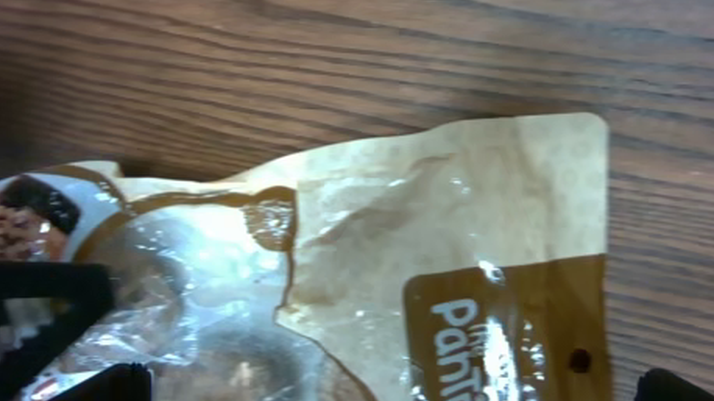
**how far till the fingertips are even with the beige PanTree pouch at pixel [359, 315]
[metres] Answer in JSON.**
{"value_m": 0.059}

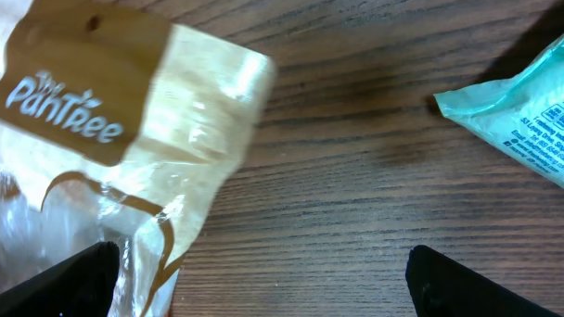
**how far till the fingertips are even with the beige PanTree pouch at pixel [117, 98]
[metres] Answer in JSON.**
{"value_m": 0.062}

